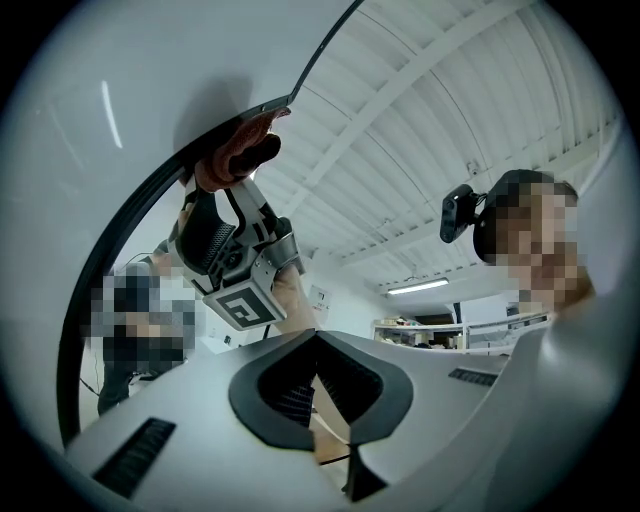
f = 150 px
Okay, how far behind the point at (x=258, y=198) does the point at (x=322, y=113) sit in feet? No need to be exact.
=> 3 feet
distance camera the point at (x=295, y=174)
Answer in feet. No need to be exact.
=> 6 feet
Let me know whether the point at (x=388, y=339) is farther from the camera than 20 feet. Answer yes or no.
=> no
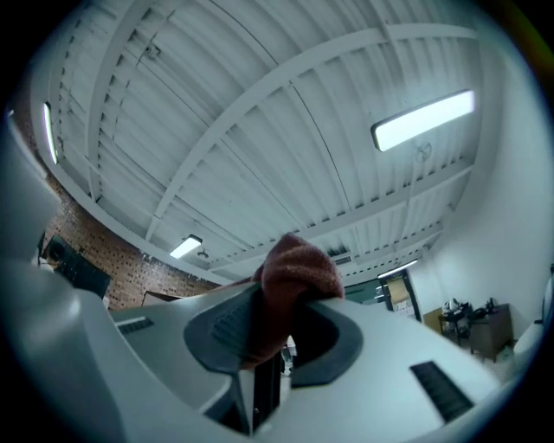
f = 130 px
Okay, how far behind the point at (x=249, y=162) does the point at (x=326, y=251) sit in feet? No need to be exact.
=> 4 feet
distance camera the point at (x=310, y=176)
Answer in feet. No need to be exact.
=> 4 feet
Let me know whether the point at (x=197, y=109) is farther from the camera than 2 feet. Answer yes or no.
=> yes
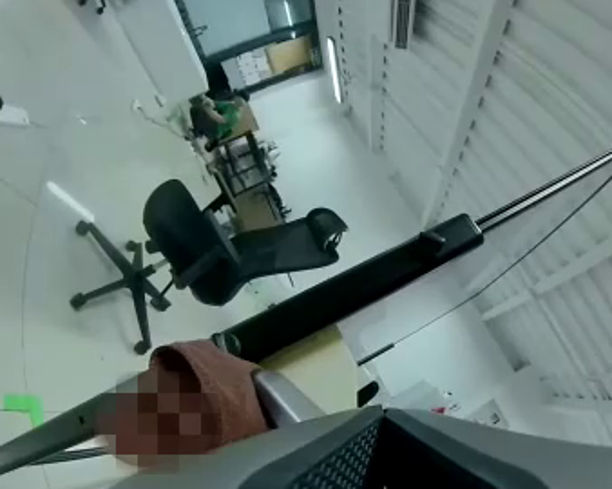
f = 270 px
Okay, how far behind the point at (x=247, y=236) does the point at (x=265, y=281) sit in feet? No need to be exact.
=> 7 feet
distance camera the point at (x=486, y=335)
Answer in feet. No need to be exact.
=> 10 feet
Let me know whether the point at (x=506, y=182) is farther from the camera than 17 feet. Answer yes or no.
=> no
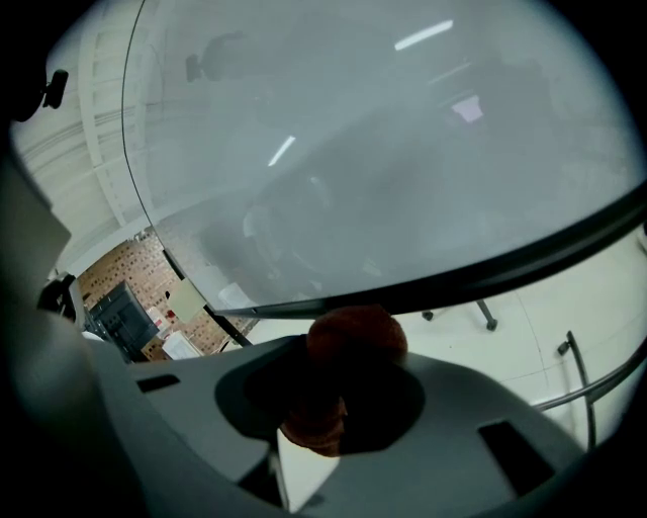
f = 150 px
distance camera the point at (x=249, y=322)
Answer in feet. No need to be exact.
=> 8 feet
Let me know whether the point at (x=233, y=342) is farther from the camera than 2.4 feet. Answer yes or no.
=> yes
